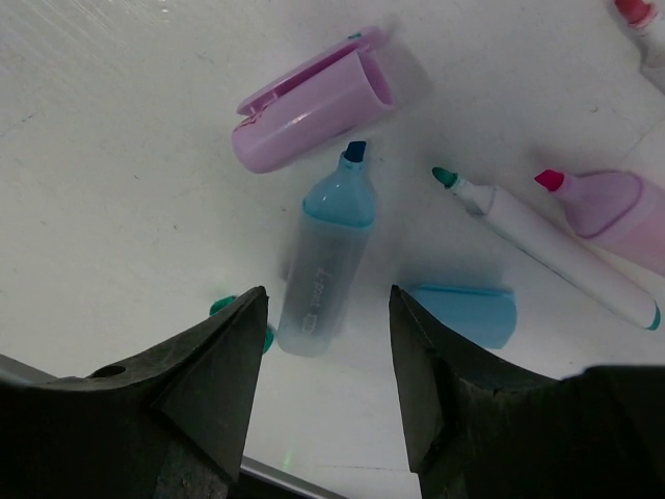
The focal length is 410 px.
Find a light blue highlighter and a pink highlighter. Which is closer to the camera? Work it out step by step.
Light blue highlighter: at (479, 314), depth ≈ 14.9 cm
Pink highlighter: at (615, 208), depth ≈ 11.5 cm
Compare the depths: 11.5 < 14.9
Closer to the camera: pink highlighter
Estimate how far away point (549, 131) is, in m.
0.113
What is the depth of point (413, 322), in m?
0.108
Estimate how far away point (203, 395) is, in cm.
8.4
